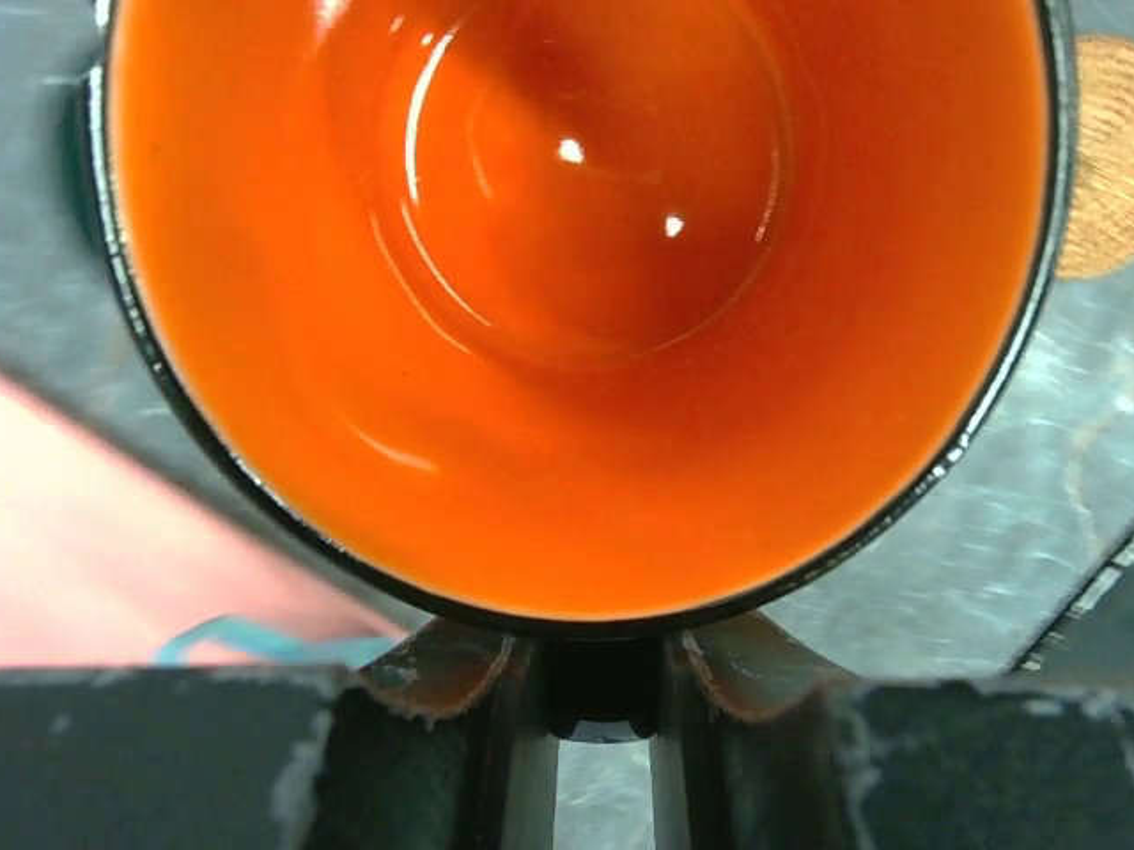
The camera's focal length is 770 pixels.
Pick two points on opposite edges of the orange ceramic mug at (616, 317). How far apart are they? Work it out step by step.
Real size ≈ 9.0 cm
Opposite edges: (130, 317), (1033, 317)
Size in the image = 1033 - 130 = 903 px
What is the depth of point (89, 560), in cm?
34.7
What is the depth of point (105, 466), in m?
0.338
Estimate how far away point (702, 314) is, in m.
0.141
